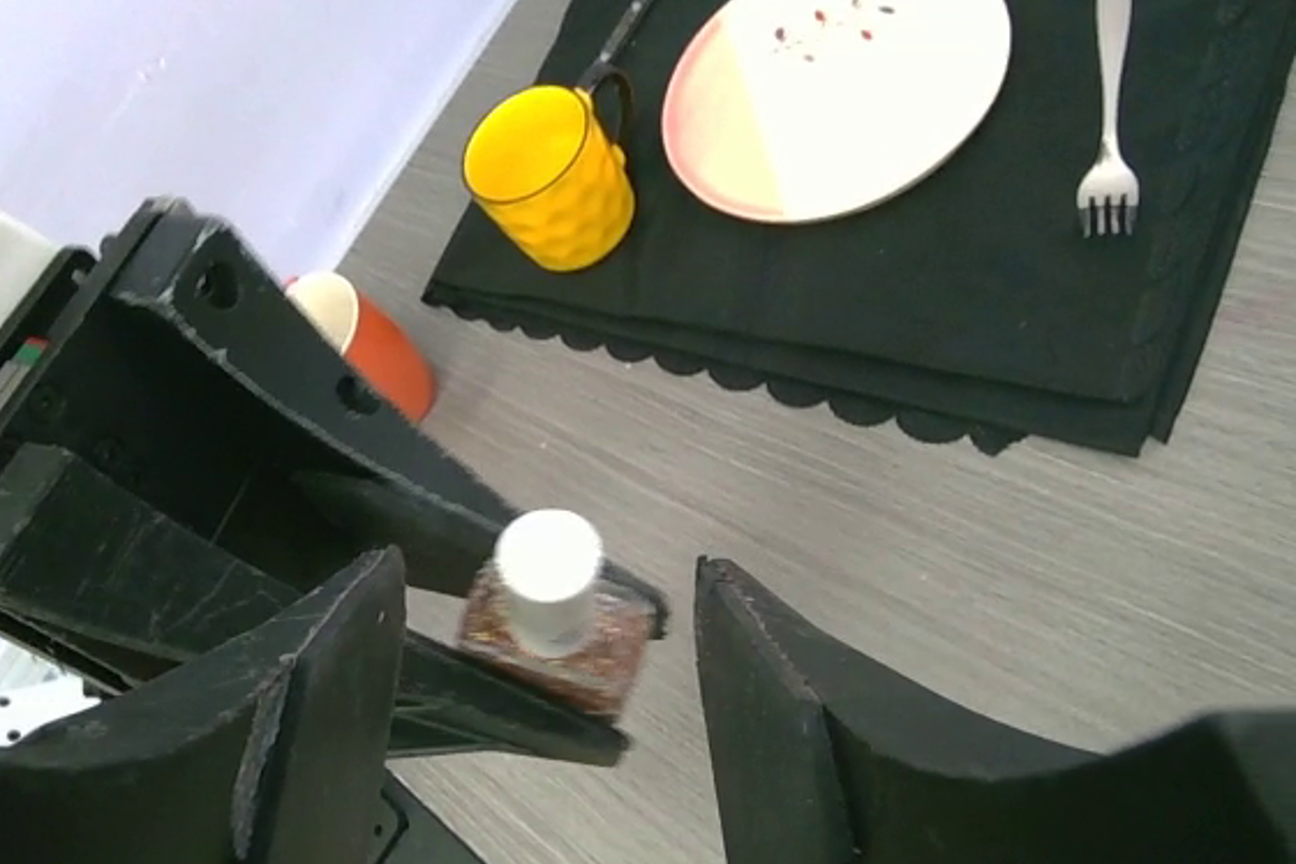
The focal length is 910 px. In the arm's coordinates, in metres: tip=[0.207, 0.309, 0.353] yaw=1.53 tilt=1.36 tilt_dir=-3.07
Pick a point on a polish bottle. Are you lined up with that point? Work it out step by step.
Polish bottle: pixel (553, 624)
Where the gripper would land, going straight down: (543, 581)
Gap right in the picture ≈ 0.000 m
Gap up in the picture ≈ -0.006 m
Picture right, in the arm's axes = (cos(yaw), sin(yaw)) = (cos(1.53), sin(1.53)) = (0.041, 0.999)
Picture up, in the arm's axes = (-sin(yaw), cos(yaw)) = (-0.999, 0.041)
Move = gap right × picture right + gap up × picture up = 0.000 × (0.041, 0.999) + (-0.006) × (-0.999, 0.041) = (0.006, 0.000) m
New position = tip + move = (0.207, 0.309) + (0.006, 0.000) = (0.213, 0.309) m
Length of the move = √(0.006² + 0.000²) = 0.006 m
Lined up (within 0.02 m)? 0.006 < 0.02, so yes
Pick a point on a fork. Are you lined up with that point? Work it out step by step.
Fork: pixel (1107, 190)
Where the gripper would land, going straight down: (543, 581)
Gap right in the picture ≈ 0.156 m
Gap up in the picture ≈ 0.284 m
Picture right, in the arm's axes = (cos(yaw), sin(yaw)) = (cos(1.53), sin(1.53)) = (0.041, 0.999)
Picture up, in the arm's axes = (-sin(yaw), cos(yaw)) = (-0.999, 0.041)
Move = gap right × picture right + gap up × picture up = 0.156 × (0.041, 0.999) + 0.284 × (-0.999, 0.041) = (-0.277, 0.167) m
New position = tip + move = (0.207, 0.309) + (-0.277, 0.167) = (-0.070, 0.476) m
Length of the move = √((-0.277)² + 0.167²) = 0.323 m
Lined up (within 0.02 m)? 0.323 ≥ 0.02, so no
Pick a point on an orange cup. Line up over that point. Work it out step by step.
Orange cup: pixel (349, 322)
Where the gripper would land, going straight down: (543, 581)
Gap right in the picture ≈ -0.263 m
Gap up in the picture ≈ 0.284 m
Picture right, in the arm's axes = (cos(yaw), sin(yaw)) = (cos(1.53), sin(1.53)) = (0.041, 0.999)
Picture up, in the arm's axes = (-sin(yaw), cos(yaw)) = (-0.999, 0.041)
Move = gap right × picture right + gap up × picture up = -0.263 × (0.041, 0.999) + 0.284 × (-0.999, 0.041) = (-0.294, -0.251) m
New position = tip + move = (0.207, 0.309) + (-0.294, -0.251) = (-0.087, 0.058) m
Length of the move = √((-0.294)² + (-0.251)²) = 0.387 m
Lined up before the move (within 0.02 m)? 0.387 ≥ 0.02, so no
